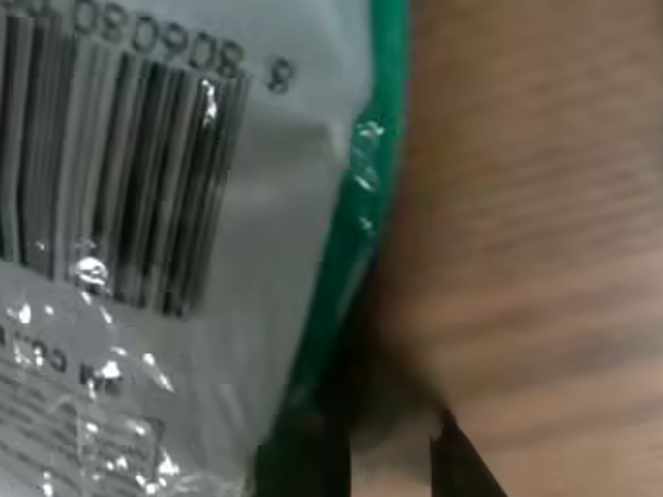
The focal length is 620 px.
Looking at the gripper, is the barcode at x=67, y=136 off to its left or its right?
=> I'm going with left.
